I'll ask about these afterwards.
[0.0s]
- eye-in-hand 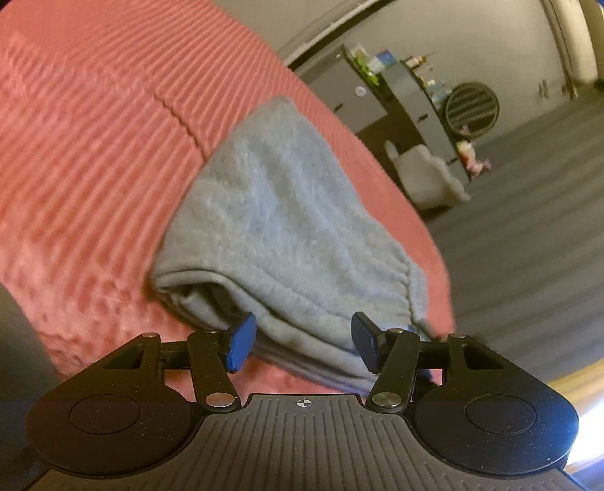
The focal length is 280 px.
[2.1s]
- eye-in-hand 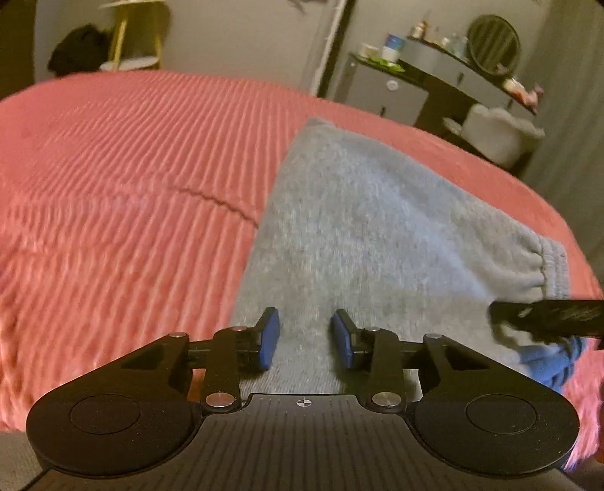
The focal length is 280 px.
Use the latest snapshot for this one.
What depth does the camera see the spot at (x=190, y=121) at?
about 341 millimetres

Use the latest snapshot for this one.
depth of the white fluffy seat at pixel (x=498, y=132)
about 1101 millimetres

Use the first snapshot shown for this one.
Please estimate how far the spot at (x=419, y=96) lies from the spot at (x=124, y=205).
about 1624 millimetres

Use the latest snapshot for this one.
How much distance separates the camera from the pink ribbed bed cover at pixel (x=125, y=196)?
about 222 millimetres

